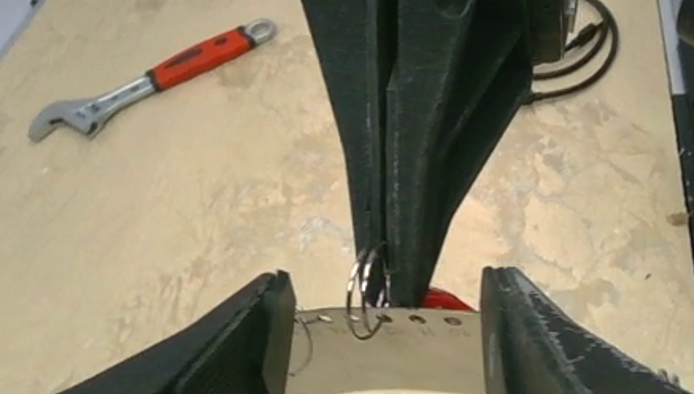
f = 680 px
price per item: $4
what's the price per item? $4
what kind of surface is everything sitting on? a worn, blotchy tan surface
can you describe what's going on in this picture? a black tapered part reaches down from the top toward a curved metallic piece with a row of holes and some thin metal rings, with dark jaws on both sides at the bottom. an adjustable wrench with a red and black handle lies off to the upper left. there's a looped black cable at the upper right and a bit of something red peeking out behind the metal piece.
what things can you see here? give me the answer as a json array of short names ["adjustable wrench", "black gripper jaws", "black tapered bracket", "metal rings", "curved metal piece with holes", "black cable", "red object"]
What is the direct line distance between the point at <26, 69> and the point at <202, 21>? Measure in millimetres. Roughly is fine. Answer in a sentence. From the point at <26, 69> to the point at <202, 21> it is 199 mm.
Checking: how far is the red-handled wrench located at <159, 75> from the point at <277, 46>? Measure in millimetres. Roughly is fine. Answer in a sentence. The red-handled wrench located at <159, 75> and the point at <277, 46> sit about 118 mm from each other.
